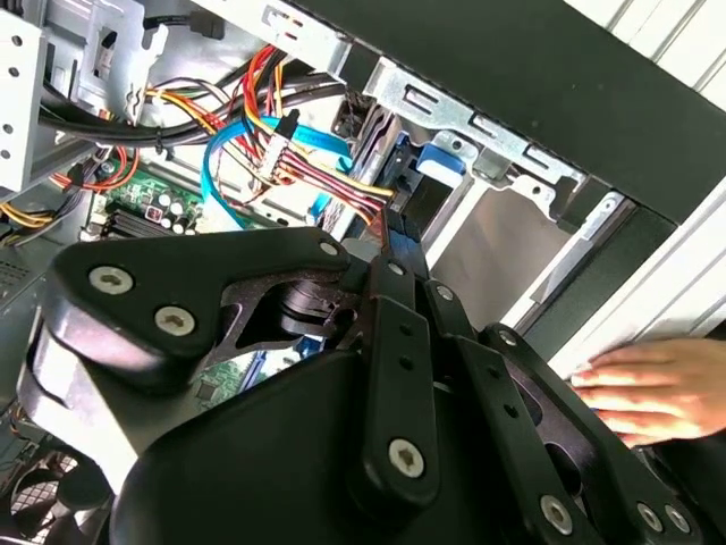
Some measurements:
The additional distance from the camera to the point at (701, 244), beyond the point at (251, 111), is 7.9 in.
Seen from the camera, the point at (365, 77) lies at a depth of 5.4 in.
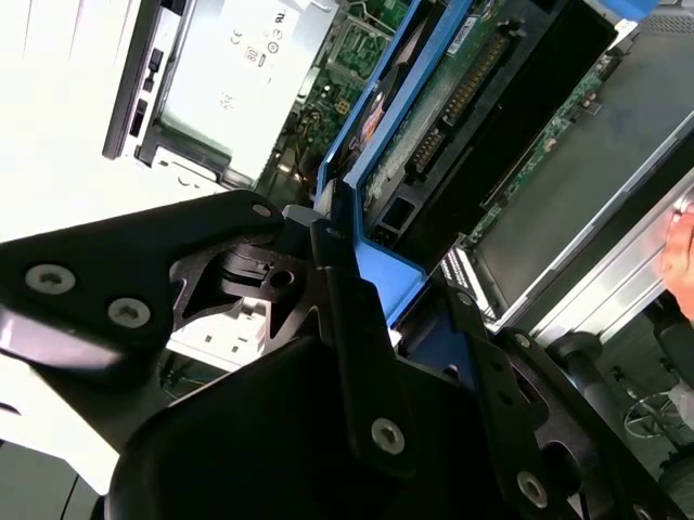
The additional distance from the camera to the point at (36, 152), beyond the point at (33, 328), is 15.8 in.
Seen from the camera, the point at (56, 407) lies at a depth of 2.6 in.
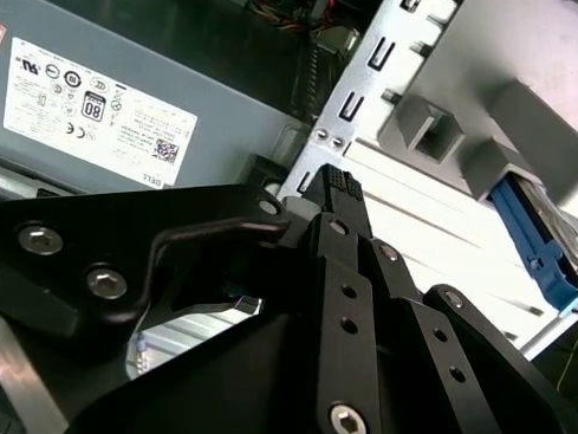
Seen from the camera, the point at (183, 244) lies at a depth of 3.7 in.
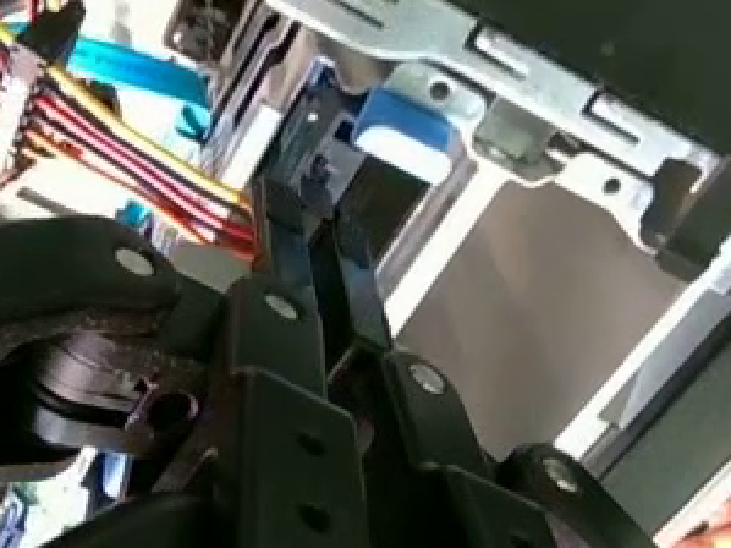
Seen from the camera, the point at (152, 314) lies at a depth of 4.4 in.
